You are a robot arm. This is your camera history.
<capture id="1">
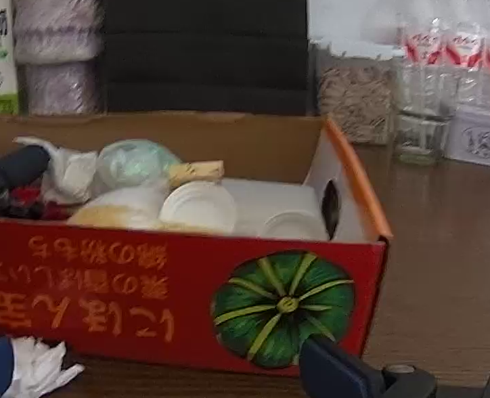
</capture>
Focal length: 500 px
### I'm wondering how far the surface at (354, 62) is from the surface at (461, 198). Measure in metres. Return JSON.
{"value_m": 0.22}

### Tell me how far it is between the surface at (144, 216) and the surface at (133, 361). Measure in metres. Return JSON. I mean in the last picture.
{"value_m": 0.07}

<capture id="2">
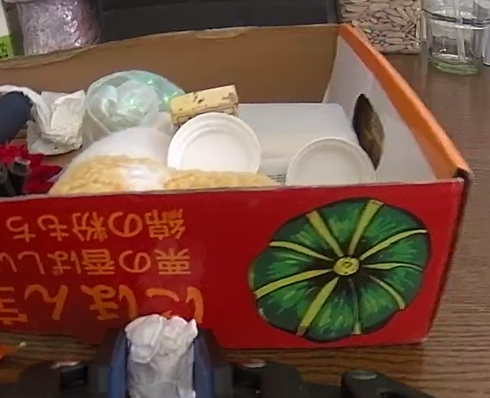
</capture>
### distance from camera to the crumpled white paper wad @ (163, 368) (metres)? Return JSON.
{"value_m": 0.13}

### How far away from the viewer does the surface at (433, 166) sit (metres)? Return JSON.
{"value_m": 0.17}

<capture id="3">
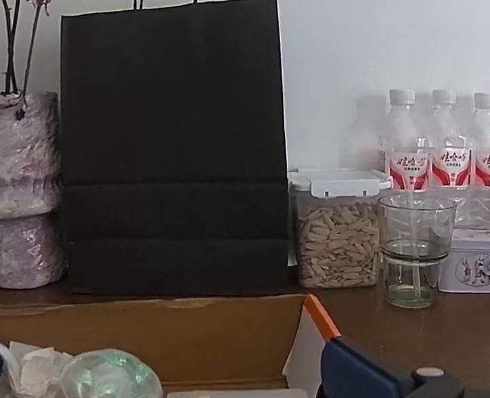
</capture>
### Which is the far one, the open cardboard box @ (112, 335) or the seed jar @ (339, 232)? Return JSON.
{"value": "seed jar"}

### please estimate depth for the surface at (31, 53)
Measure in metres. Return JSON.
{"value_m": 0.59}

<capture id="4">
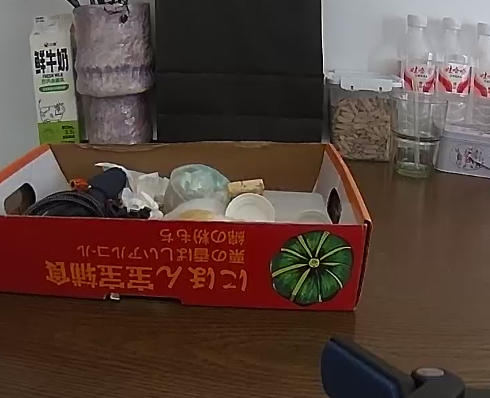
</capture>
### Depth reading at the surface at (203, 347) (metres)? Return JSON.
{"value_m": 0.33}

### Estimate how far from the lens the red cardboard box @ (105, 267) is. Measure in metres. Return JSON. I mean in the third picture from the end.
{"value_m": 0.16}

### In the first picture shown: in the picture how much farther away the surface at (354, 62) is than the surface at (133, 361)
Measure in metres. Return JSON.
{"value_m": 0.36}

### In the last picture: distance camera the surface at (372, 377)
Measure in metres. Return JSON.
{"value_m": 0.10}

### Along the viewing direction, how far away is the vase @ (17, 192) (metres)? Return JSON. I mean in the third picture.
{"value_m": 0.55}

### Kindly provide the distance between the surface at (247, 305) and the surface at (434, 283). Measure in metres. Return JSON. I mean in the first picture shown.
{"value_m": 0.16}

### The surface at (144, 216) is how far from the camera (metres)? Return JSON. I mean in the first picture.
{"value_m": 0.24}

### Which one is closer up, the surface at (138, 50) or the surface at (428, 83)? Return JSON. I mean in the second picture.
{"value": "surface at (138, 50)"}

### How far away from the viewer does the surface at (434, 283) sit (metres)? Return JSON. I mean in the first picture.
{"value_m": 0.31}

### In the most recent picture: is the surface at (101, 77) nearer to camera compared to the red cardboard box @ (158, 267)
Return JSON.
{"value": false}

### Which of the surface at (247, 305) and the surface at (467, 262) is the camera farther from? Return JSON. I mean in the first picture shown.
{"value": "surface at (467, 262)"}

